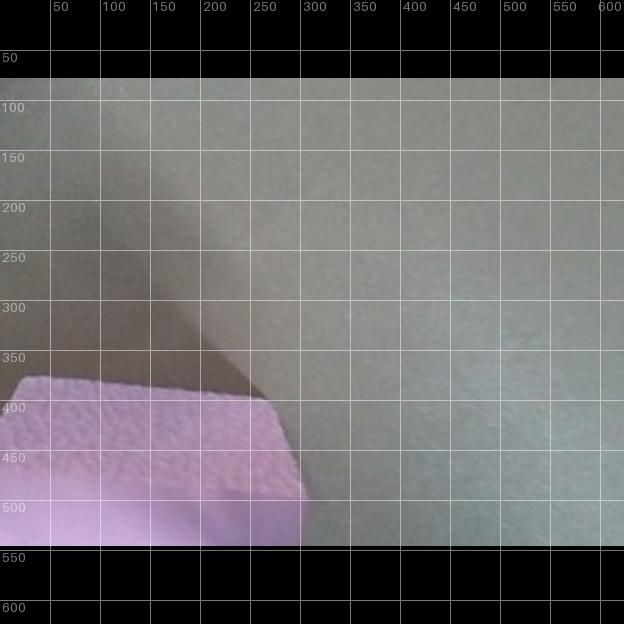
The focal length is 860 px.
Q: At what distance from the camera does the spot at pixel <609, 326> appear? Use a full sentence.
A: In camera coordinates, the spot at pixel <609, 326> has a depth of 220 millimetres.
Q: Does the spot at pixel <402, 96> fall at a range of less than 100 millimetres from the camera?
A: nope
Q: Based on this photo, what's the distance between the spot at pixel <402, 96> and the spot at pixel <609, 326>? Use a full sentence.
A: The distance from the spot at pixel <402, 96> to the spot at pixel <609, 326> is 76 millimetres.
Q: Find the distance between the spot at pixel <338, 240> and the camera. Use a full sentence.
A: Looking through the camera, the spot at pixel <338, 240> is about 204 millimetres away.
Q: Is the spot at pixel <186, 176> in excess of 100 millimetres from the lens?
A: yep
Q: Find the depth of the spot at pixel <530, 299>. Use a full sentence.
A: The depth at the spot at pixel <530, 299> is 215 millimetres.
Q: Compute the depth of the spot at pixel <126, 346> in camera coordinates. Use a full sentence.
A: From the viewpoint of this photo, the spot at pixel <126, 346> is 201 millimetres away.
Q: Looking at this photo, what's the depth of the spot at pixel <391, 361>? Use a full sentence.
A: The spot at pixel <391, 361> appears at a camera distance of 213 millimetres.
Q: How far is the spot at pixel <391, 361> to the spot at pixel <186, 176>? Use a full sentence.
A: Measured in 3D, the distance from the spot at pixel <391, 361> to the spot at pixel <186, 176> is 67 millimetres.
